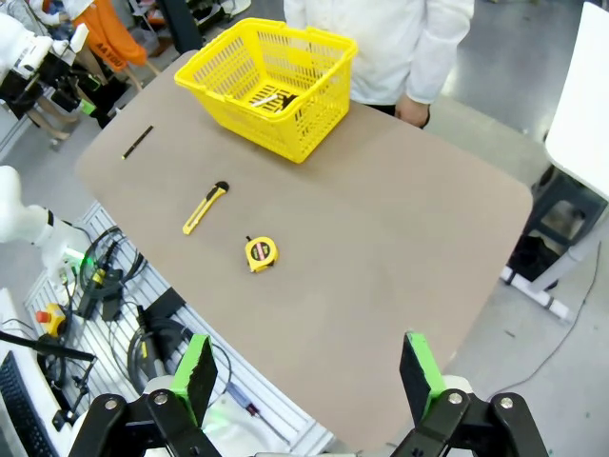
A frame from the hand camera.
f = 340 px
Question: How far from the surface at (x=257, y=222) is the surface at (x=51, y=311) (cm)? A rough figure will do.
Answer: 72 cm

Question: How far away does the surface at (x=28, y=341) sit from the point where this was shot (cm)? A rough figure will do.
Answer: 53 cm

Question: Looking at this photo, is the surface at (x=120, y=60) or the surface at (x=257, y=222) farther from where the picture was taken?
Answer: the surface at (x=120, y=60)

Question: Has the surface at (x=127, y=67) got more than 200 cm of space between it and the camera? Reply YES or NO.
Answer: YES

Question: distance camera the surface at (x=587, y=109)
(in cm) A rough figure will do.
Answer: 67 cm

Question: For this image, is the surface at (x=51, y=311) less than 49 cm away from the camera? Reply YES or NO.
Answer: NO

